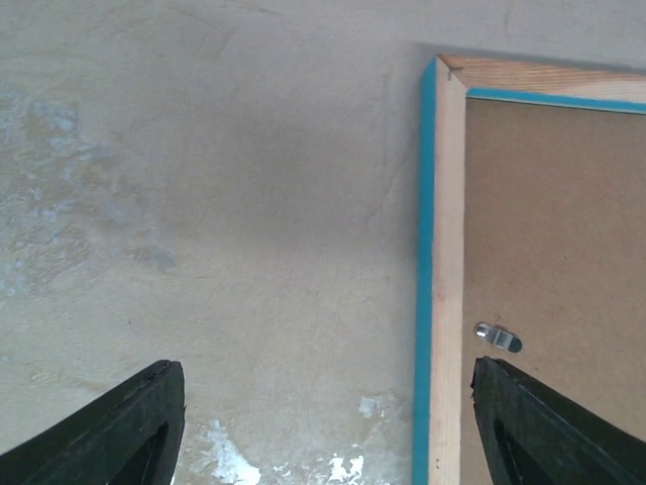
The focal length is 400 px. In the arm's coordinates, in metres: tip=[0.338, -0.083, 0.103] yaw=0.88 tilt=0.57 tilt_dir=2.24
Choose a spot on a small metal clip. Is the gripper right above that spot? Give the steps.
Small metal clip: at (492, 333)
Spot straight below the gripper: (304, 337)
Offset right in the image ≈ 0.093 m
Offset up in the image ≈ -0.001 m
Image right, in the arm's axes = (cos(yaw), sin(yaw)) = (cos(0.88), sin(0.88)) = (0.637, 0.771)
Image up, in the arm's axes = (-sin(yaw), cos(yaw)) = (-0.771, 0.637)
Move = offset right × image right + offset up × image up = 0.093 × (0.637, 0.771) + (-0.001) × (-0.771, 0.637) = (0.060, 0.071) m
Target = tip + move = (0.338, -0.083) + (0.060, 0.071) = (0.398, -0.012) m
Distance to move = √(0.060² + 0.071²) = 0.093 m
Lined up (within 0.02 m)? 0.093 ≥ 0.02, so no
